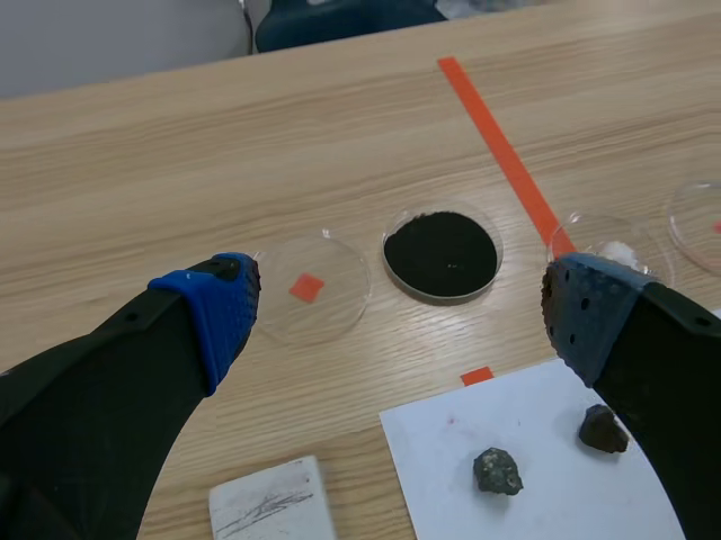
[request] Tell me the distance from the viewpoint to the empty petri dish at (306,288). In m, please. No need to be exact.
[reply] 0.32 metres, roughly.
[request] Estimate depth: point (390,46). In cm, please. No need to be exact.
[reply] About 47 centimetres.
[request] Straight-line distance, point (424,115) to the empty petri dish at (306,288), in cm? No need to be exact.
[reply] roughly 21 centimetres
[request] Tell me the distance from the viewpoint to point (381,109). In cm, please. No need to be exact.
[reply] It's 42 centimetres away.
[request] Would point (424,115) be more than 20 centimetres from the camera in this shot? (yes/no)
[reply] yes
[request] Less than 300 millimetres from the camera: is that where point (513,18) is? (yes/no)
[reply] no
